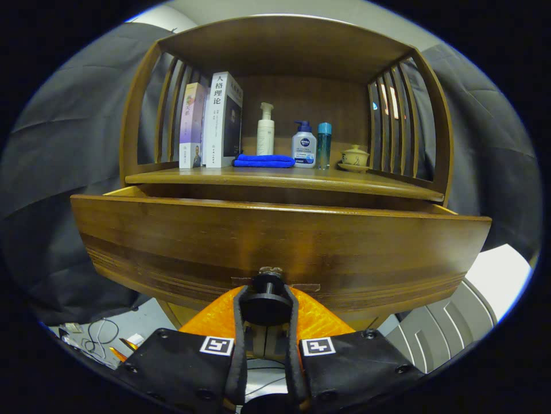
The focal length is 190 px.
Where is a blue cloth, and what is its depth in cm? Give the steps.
Pixel: (264, 161)
Edges: (233, 160), (295, 161)
Size in the image = √((295 − 233)² + (161 − 160)²) = 62 px
Actual size ≈ 13.3 cm
Distance from the camera = focal length × actual size / size in the image = 190 × 13.3 / 62 = 40.8 cm
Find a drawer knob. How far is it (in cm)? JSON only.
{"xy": [266, 307], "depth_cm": 10.9}
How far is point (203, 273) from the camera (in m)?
0.152
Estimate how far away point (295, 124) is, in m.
0.494
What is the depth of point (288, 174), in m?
0.278
